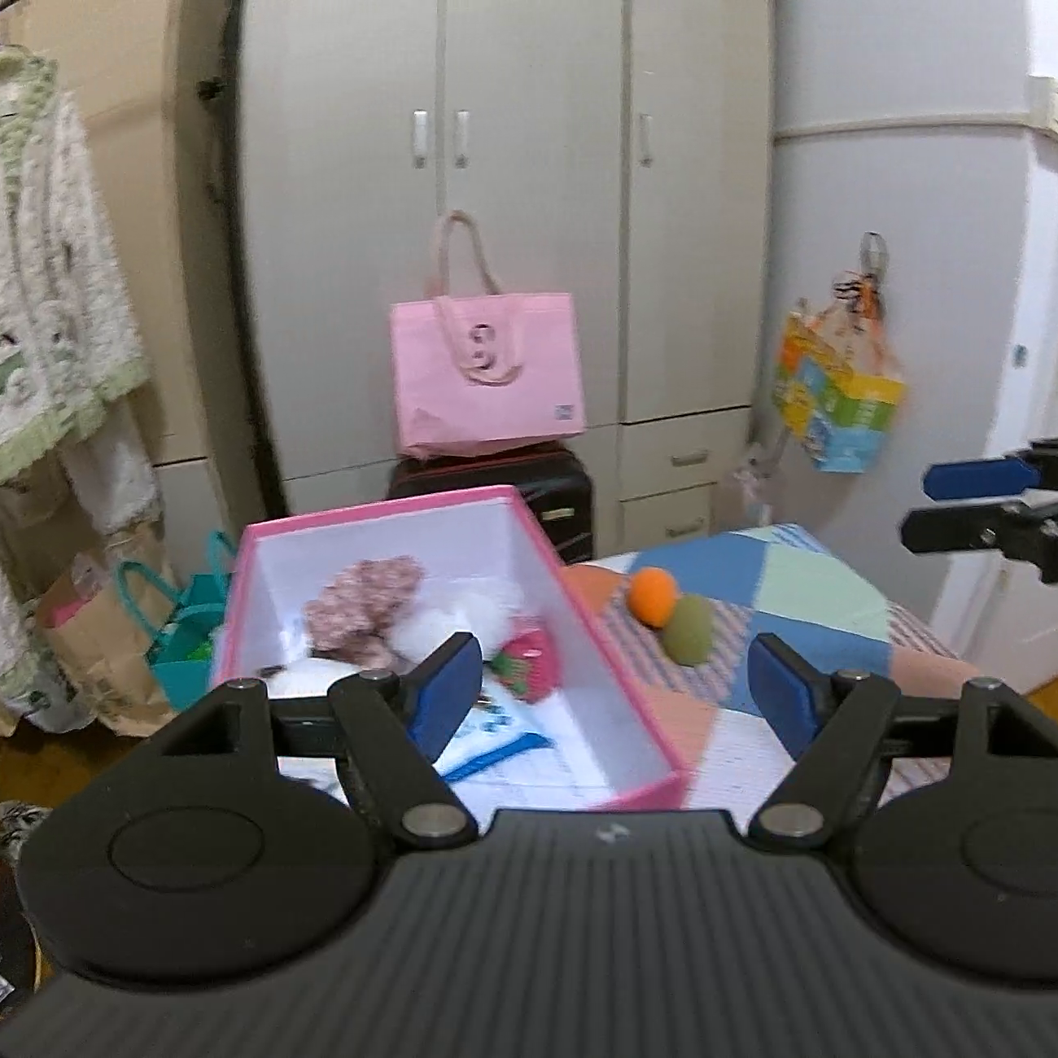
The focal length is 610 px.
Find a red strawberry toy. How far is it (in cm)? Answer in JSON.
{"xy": [528, 662], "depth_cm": 38.6}
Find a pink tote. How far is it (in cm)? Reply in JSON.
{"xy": [488, 373], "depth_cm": 99.3}
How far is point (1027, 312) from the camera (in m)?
0.701
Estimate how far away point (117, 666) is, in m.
0.773
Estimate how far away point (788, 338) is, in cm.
110.5
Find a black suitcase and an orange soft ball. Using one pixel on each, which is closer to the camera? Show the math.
Black suitcase: pixel (553, 490), depth ~ 102.0 cm
Orange soft ball: pixel (652, 596), depth ~ 47.6 cm
Depths: 47.6 < 102.0
Closer to the camera: orange soft ball
